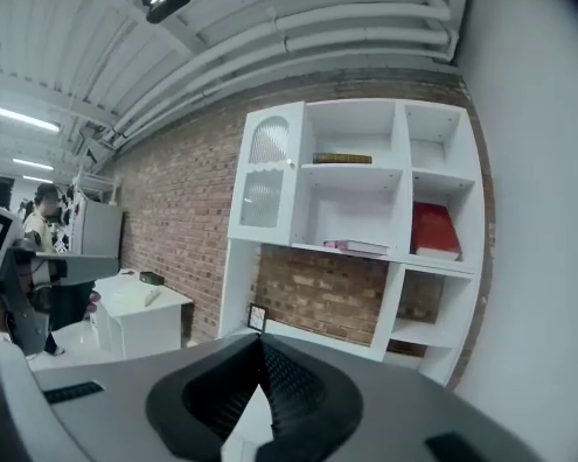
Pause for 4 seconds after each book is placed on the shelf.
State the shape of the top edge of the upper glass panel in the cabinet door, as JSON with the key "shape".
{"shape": "arched"}

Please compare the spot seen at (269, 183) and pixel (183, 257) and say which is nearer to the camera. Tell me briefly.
The spot seen at (269, 183), I think.

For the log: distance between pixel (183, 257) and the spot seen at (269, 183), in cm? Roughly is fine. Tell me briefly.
Roughly 104 centimetres.

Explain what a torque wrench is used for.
A torque wrench is used to tighten bolts or nuts to a specific torque.

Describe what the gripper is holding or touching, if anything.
The gripper doesn't appear to be holding or touching anything.

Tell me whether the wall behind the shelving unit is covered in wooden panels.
No, it's brick.

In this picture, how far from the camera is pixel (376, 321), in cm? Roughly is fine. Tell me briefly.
Roughly 80 centimetres from the viewpoint.

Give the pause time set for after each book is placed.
4 seconds

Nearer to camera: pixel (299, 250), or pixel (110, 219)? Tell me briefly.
It looks like pixel (299, 250) is nearer.

